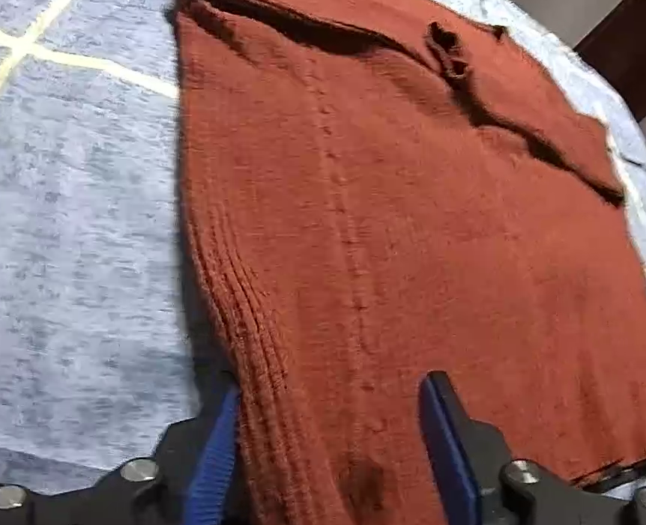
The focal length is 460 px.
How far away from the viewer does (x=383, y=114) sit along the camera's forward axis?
0.216m

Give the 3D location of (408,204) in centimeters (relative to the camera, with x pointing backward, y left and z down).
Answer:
(-19.2, -3.6, -2.5)

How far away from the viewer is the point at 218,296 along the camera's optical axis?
131mm

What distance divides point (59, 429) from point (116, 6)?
0.612ft

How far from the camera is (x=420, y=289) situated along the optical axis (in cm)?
17.0

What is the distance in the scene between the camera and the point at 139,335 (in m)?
0.123

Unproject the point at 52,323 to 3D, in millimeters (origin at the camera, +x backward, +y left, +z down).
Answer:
(-111, 75, 17)

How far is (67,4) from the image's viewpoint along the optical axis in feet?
0.539

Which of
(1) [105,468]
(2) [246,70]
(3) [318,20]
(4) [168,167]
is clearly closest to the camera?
(1) [105,468]

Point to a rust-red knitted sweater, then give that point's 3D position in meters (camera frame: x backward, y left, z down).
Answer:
(396,196), at (-0.190, -0.031, -0.028)

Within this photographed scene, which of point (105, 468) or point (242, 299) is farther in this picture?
point (242, 299)

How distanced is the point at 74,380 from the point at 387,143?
163 millimetres

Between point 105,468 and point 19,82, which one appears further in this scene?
point 19,82

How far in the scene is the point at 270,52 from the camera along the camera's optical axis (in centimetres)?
19.6

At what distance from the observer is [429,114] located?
23.9 centimetres

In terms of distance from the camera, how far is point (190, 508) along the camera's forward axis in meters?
0.070

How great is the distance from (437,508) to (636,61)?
2974mm

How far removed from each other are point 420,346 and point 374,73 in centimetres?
14.9
